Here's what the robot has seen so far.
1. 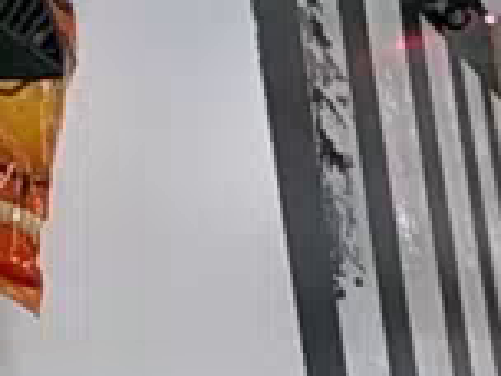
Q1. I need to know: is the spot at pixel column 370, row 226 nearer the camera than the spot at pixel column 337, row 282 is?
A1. No

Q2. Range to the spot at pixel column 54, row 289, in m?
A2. 0.38

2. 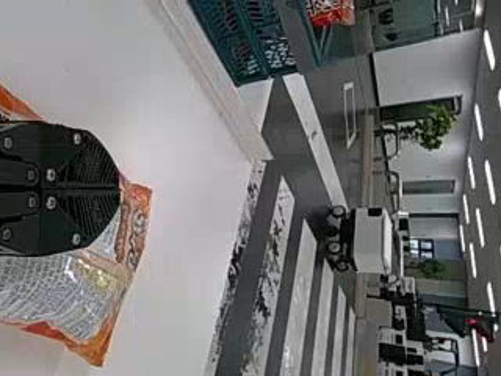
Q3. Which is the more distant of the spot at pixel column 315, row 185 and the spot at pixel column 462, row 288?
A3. spot at pixel column 462, row 288

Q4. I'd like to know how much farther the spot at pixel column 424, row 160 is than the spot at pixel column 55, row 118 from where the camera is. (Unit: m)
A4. 11.03

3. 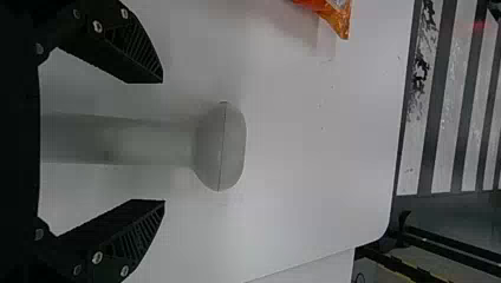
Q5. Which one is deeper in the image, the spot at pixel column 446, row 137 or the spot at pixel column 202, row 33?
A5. spot at pixel column 446, row 137

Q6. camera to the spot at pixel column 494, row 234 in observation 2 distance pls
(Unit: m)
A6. 8.61

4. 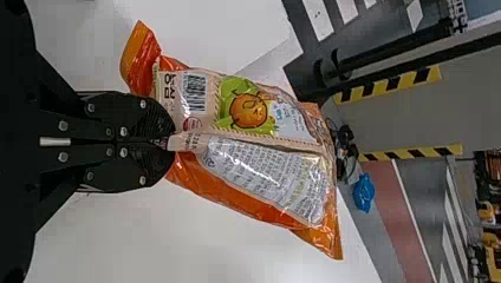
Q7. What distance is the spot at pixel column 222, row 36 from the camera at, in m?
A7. 0.40

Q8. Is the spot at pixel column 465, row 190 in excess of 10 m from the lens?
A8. No

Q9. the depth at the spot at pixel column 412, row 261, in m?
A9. 3.29

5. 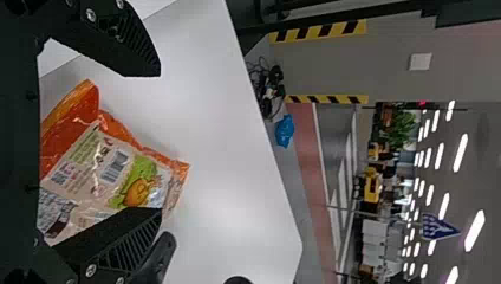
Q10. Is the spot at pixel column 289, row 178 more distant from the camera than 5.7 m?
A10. No

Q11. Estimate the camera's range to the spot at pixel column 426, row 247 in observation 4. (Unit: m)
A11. 3.84

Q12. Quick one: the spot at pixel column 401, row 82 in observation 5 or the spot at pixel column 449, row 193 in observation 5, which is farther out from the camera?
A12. spot at pixel column 449, row 193 in observation 5

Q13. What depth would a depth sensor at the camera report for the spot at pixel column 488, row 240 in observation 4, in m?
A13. 6.95

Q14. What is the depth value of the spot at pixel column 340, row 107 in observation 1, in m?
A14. 2.83

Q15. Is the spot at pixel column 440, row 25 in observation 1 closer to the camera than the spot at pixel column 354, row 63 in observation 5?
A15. No

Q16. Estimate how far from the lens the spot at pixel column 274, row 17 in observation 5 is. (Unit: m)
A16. 2.23

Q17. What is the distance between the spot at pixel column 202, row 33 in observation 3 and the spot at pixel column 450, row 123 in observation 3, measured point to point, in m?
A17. 3.25

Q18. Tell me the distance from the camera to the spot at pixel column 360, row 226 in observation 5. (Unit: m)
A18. 9.84

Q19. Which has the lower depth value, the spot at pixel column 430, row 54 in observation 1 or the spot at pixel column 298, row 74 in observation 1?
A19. spot at pixel column 298, row 74 in observation 1

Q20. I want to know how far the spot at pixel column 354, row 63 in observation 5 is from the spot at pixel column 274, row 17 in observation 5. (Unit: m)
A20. 0.79

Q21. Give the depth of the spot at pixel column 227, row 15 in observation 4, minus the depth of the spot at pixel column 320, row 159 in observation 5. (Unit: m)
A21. -3.78

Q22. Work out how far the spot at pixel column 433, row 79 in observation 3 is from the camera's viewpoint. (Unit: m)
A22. 2.34

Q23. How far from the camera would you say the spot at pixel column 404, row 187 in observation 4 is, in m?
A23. 3.40

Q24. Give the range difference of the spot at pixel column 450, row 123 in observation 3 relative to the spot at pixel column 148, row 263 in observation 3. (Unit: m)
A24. 2.47

